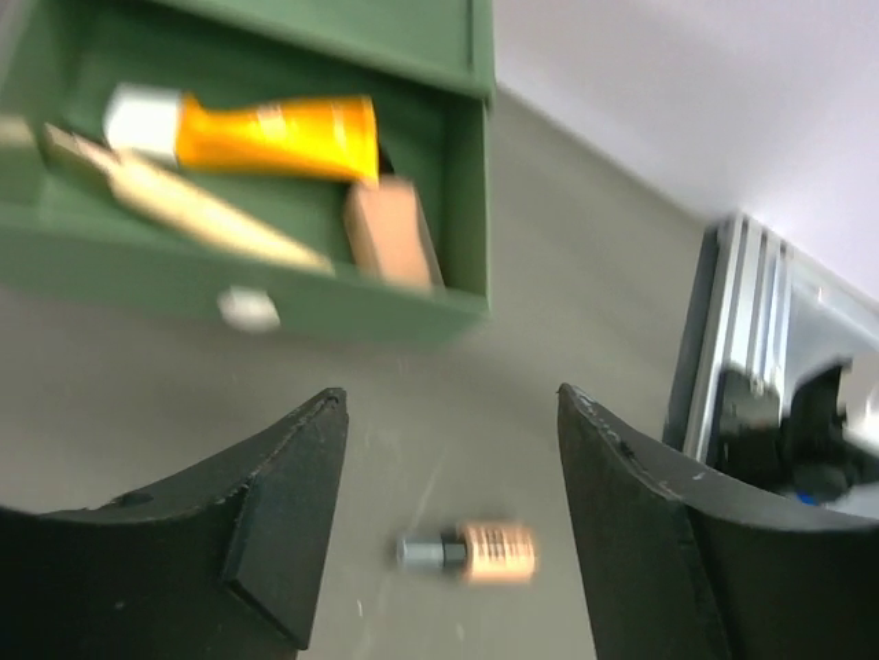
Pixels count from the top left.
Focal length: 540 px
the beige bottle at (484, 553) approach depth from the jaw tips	1.3 inches
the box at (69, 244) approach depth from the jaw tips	2.0 inches
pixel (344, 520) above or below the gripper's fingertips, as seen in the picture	below
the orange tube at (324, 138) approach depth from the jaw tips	5.6 inches
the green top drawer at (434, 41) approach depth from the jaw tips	6.9 inches
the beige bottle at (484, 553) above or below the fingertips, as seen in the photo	below
